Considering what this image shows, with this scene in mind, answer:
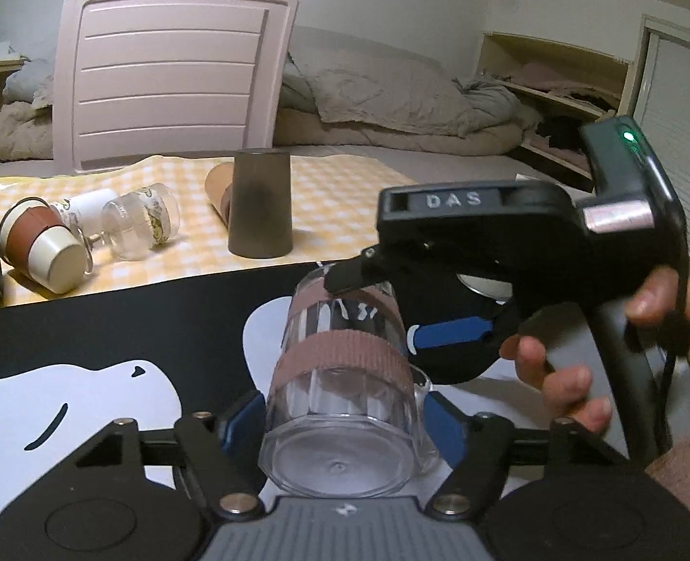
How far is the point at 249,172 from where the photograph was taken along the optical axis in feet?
1.159

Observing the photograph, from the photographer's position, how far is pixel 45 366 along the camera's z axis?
0.195 meters

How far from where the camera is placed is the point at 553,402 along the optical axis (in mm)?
139

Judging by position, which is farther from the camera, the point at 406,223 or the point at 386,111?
the point at 386,111

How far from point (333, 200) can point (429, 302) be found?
0.932 feet

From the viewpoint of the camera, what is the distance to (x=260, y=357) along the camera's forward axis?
0.254 m

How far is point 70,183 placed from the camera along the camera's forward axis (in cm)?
50.9

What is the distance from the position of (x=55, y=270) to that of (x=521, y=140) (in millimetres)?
1730

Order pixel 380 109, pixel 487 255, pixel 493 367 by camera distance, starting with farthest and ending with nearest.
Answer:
1. pixel 380 109
2. pixel 493 367
3. pixel 487 255

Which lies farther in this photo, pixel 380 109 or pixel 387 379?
pixel 380 109

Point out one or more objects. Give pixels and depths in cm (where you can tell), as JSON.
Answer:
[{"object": "clear glass cup", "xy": [340, 396]}, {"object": "yellow checked cloth", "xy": [346, 187], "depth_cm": 64.4}, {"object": "pink chair", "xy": [171, 75], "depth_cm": 60.9}, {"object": "dark tumbler", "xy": [261, 201], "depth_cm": 36.7}, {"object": "glass jar", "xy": [142, 224]}]

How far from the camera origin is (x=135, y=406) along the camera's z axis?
0.630 ft

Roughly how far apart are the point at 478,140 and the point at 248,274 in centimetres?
128.2

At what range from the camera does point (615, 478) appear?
5.3 centimetres

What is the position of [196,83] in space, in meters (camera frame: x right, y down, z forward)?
(-0.314, -0.427, 0.643)

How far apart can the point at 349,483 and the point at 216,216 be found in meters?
0.436

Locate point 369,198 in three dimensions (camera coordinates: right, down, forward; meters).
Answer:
(0.042, -0.144, 0.620)

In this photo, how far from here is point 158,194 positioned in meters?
0.373
